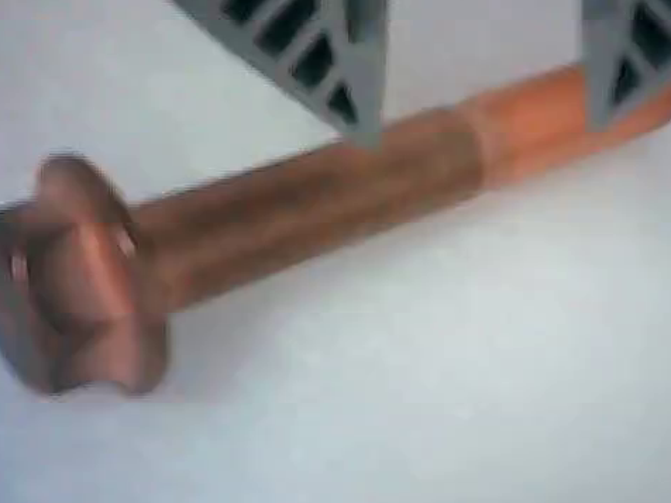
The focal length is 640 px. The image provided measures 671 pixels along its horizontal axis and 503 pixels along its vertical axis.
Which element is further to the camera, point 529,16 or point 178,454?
point 178,454

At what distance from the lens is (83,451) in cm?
18.8

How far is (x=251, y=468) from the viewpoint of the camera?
0.581ft

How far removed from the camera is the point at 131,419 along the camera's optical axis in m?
0.180

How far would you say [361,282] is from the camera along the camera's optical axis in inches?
5.86

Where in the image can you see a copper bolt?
(296, 219)

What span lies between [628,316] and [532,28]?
64 mm

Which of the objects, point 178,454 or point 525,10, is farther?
point 178,454

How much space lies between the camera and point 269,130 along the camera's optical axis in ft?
0.459

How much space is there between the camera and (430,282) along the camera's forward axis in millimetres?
145

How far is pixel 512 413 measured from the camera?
0.500 feet

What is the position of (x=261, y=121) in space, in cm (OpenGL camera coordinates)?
(-1.6, 2.8, -14.0)

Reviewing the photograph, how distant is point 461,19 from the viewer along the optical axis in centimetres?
12.3

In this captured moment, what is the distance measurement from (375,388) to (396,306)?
2.3 centimetres

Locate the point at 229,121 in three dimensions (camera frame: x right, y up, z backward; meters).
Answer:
(-0.023, 0.028, -0.141)

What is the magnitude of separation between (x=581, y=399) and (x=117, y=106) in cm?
12.5

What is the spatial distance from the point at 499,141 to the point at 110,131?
8.8 centimetres
